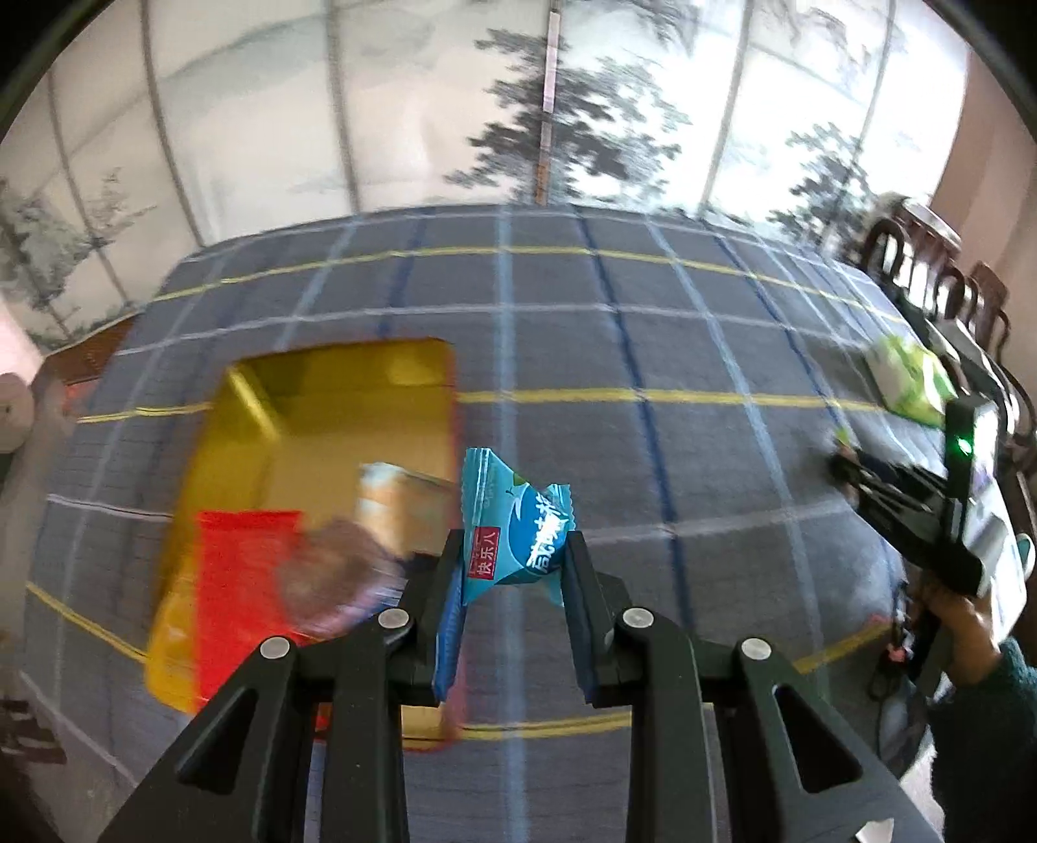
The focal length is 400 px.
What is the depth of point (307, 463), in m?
0.252
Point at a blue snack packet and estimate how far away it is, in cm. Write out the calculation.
Position in the image: (514, 529)
Opposite edges: (463, 526), (576, 528)
Apparent span = sqrt((576 - 463)**2 + (528 - 526)**2) = 113 px
Physical span ~ 3.4 cm
Distance from the camera = focal length * physical span / apparent span = 400 * 3.4 / 113 = 12.0 cm
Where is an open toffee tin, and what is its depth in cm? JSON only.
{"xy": [272, 415], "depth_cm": 27.4}
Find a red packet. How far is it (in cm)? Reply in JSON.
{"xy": [239, 576], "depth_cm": 14.6}
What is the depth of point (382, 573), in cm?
14.6
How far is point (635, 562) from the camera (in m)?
0.222
